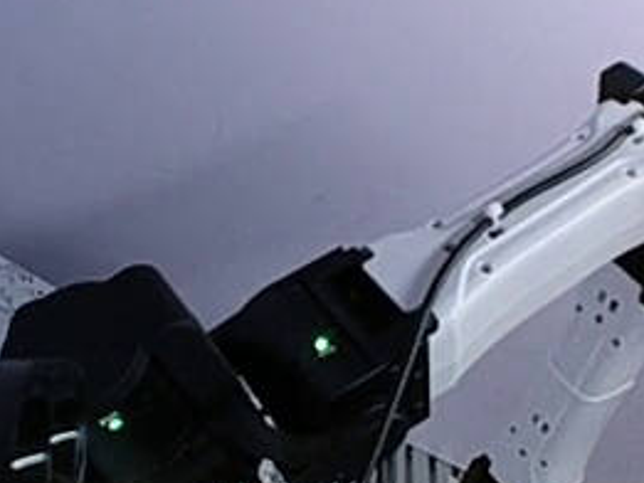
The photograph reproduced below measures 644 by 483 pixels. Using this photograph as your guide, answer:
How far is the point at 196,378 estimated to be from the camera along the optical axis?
29.1 centimetres

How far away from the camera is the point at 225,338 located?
14.21 inches

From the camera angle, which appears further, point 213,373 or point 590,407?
point 590,407

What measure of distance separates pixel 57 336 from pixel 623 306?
340 mm

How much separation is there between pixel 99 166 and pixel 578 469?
509mm

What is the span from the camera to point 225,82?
0.751 meters

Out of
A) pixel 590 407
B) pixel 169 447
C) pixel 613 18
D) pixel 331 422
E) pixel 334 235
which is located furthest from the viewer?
pixel 334 235

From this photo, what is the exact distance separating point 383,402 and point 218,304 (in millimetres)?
499

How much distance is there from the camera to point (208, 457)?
1.023ft

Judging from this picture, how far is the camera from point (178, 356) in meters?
0.286

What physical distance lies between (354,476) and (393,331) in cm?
6.2

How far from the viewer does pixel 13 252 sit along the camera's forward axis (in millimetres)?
821

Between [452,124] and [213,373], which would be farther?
[452,124]

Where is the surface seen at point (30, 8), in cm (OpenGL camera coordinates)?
(-27.3, 22.2, -74.3)

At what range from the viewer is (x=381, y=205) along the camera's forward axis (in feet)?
2.542

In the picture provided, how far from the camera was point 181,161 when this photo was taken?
2.547 feet

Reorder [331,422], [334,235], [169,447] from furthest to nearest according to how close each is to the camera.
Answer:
[334,235] → [331,422] → [169,447]

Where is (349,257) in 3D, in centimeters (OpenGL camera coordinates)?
(1.2, -0.7, -37.4)

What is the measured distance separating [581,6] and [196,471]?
565 mm

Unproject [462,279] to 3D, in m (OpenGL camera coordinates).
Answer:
(0.061, -0.017, -0.360)

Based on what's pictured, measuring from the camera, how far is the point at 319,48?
2.412 ft

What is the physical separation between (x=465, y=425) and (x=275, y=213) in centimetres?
30.0
